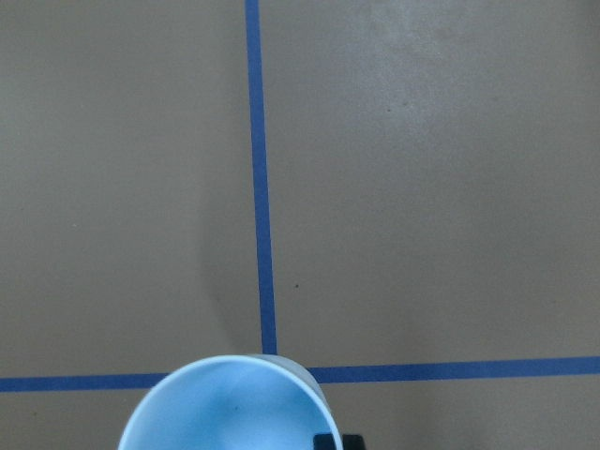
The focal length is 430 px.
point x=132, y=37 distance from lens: 32 cm
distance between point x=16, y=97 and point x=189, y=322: 23 cm
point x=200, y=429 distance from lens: 21 cm
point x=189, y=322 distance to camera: 29 cm
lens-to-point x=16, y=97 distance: 34 cm
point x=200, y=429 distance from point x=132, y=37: 28 cm
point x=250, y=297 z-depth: 29 cm
